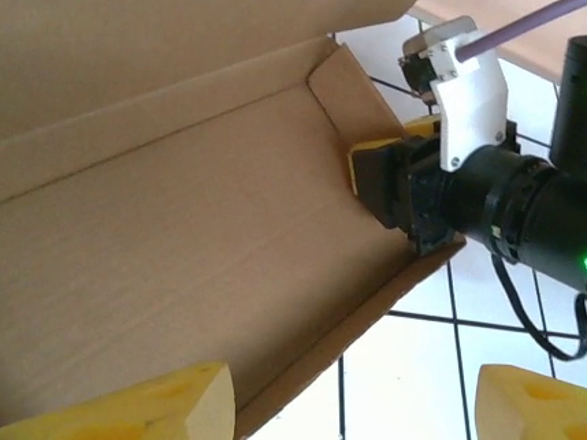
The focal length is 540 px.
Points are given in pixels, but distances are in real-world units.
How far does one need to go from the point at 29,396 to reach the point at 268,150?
0.630 feet

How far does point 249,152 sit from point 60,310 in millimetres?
145

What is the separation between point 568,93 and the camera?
0.233m

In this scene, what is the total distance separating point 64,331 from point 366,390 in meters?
0.177

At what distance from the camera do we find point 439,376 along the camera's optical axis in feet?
1.216

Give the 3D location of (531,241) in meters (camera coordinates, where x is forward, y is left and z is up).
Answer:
(0.265, -0.121, -0.011)

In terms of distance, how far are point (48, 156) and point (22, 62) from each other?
0.269 ft

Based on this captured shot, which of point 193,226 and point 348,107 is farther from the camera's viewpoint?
point 348,107

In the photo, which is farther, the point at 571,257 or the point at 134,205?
the point at 134,205

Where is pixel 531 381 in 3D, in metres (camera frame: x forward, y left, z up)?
(0.081, -0.037, -0.025)

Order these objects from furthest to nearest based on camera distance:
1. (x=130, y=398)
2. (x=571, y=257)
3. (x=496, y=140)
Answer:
(x=496, y=140) > (x=571, y=257) > (x=130, y=398)

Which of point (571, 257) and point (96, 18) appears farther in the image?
point (571, 257)

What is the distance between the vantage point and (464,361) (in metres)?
0.385

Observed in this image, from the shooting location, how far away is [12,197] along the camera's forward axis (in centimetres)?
27.8

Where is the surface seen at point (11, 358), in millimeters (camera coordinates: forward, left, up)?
(258, 126, -62)

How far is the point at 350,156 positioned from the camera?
1.183 ft

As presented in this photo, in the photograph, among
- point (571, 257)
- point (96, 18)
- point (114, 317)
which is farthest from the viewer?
point (114, 317)

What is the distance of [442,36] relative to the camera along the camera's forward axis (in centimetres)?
27.8

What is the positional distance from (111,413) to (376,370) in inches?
11.52

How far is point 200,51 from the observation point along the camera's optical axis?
26.5cm

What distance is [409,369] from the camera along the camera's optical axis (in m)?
0.361

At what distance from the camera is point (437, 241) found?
32.9 centimetres

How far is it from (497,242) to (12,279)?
243 millimetres
